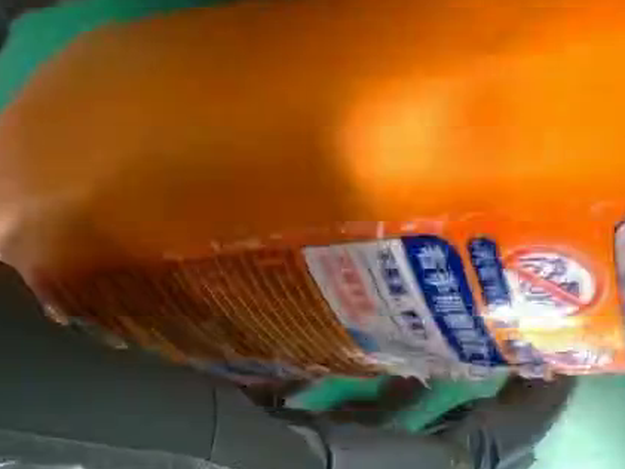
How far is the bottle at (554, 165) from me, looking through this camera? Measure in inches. I'd estimate 3.5 in.
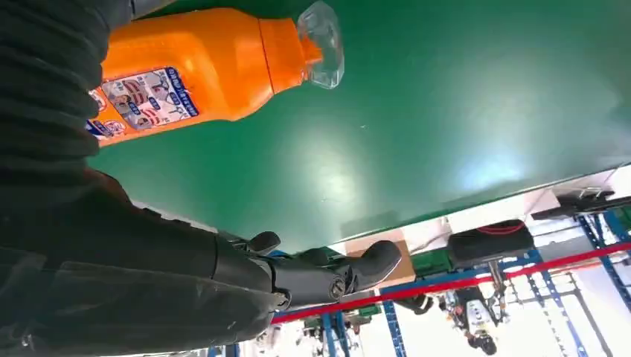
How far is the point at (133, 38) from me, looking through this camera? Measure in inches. I'd estimate 8.5 in.
